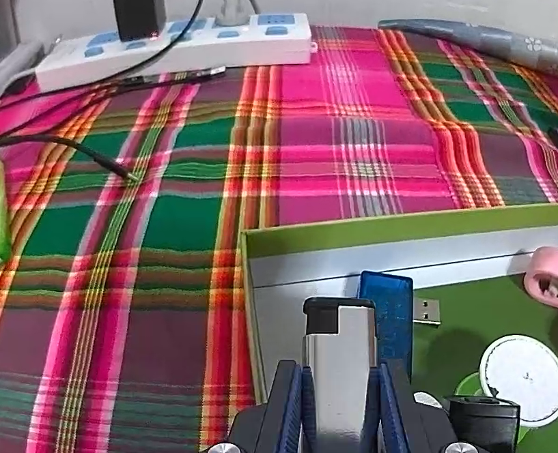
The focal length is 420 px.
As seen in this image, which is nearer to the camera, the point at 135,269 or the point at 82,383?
the point at 82,383

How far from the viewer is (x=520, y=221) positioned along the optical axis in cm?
17.0

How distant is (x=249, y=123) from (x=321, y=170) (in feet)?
0.213

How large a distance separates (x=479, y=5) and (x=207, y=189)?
0.516 meters

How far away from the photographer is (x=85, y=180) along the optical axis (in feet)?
0.784

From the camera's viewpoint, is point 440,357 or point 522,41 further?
point 522,41

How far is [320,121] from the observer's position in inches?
10.46

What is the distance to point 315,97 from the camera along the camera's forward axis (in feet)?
0.985

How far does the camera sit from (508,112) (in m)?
0.298

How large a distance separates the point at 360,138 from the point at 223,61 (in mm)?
154

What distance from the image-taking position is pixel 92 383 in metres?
0.151

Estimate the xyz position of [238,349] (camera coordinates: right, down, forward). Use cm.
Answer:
(-1.7, 4.8, 16.0)

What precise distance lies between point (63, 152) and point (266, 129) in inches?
5.60

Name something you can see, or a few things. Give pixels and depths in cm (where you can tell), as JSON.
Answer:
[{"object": "shallow green cardboard box", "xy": [253, 279]}, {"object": "silver rectangular lighter", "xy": [339, 415], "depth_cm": 10.6}]

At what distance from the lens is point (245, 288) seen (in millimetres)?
140

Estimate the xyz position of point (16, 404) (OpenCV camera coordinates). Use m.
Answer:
(-0.116, 0.071, 0.143)

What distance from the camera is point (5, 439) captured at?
13.2 cm

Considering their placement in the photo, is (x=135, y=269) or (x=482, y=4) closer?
(x=135, y=269)
